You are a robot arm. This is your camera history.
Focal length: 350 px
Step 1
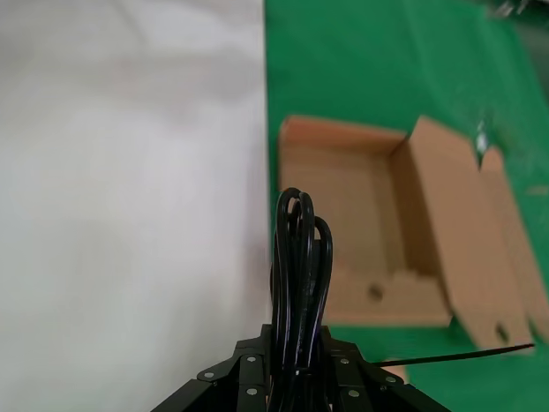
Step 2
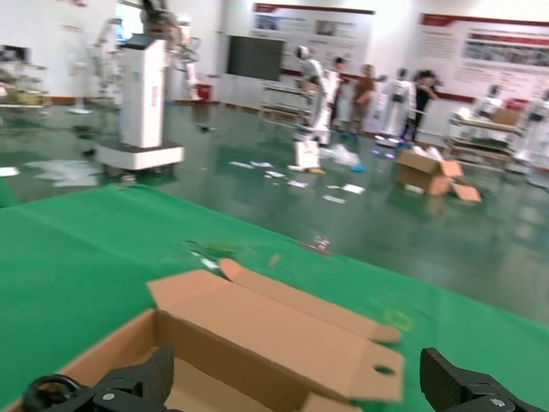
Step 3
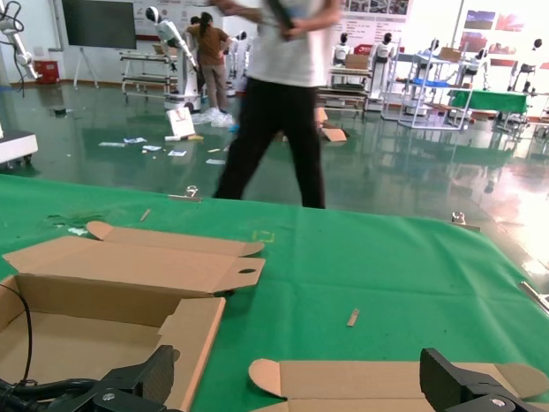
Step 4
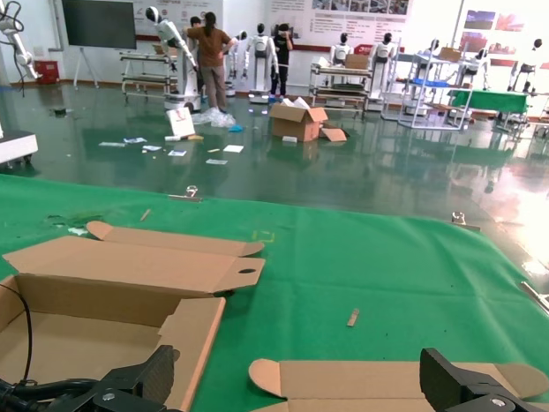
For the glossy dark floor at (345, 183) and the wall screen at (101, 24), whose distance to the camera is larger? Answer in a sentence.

Seen from the camera, of the glossy dark floor at (345, 183) and the wall screen at (101, 24) the further one is the wall screen.

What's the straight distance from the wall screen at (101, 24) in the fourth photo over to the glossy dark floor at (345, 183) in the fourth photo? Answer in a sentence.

Measured in 3D, the distance from the wall screen at (101, 24) in the fourth photo to the glossy dark floor at (345, 183) in the fourth photo is 488.7cm.

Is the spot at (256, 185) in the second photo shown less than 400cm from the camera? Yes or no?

Yes.

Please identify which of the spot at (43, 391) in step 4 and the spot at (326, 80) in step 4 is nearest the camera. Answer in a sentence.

In the comparison between the spot at (43, 391) in step 4 and the spot at (326, 80) in step 4, the closer to the camera is the spot at (43, 391) in step 4.

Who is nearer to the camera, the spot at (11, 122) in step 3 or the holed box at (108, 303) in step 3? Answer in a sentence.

Between the spot at (11, 122) in step 3 and the holed box at (108, 303) in step 3, the one more in the foreground is the holed box at (108, 303) in step 3.

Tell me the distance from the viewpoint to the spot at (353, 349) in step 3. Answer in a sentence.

The spot at (353, 349) in step 3 appears at a camera distance of 39.9cm.

